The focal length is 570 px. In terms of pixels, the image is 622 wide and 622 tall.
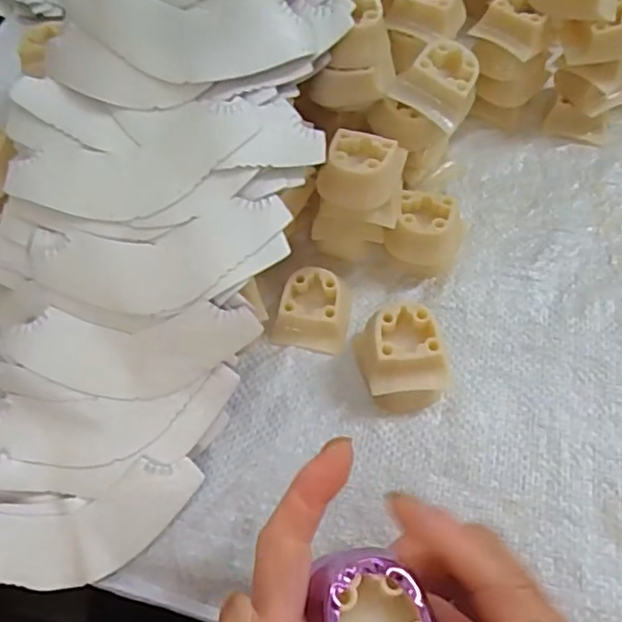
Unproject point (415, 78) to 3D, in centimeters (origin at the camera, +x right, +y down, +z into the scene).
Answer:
(5.1, -11.4, 28.1)

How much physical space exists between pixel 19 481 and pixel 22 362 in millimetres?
53

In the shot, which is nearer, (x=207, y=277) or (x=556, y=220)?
(x=207, y=277)

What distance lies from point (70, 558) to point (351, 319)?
6.79 inches

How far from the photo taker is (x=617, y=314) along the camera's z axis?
0.298m

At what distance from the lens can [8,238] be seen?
0.265 metres

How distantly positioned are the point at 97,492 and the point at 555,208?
28.5 centimetres

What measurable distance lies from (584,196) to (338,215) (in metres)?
0.149

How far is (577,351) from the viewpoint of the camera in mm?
291

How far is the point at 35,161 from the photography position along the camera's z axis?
259 mm

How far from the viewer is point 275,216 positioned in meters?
0.245

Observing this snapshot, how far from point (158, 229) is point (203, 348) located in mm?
56

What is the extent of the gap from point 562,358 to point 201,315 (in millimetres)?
182

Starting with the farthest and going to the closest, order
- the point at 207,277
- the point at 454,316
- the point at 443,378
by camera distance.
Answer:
the point at 454,316 > the point at 443,378 > the point at 207,277

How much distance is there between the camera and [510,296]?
1.003ft

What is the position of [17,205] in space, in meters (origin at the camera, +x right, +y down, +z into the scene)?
(-0.134, -0.048, 0.262)

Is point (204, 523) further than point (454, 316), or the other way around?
point (454, 316)

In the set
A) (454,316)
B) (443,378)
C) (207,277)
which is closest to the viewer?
(207,277)

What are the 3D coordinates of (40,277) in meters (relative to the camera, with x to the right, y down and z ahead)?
(-0.124, -0.015, 0.262)

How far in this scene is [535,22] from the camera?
0.315m

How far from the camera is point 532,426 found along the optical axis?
0.275 metres

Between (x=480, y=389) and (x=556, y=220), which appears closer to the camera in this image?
(x=480, y=389)

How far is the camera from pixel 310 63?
264 mm
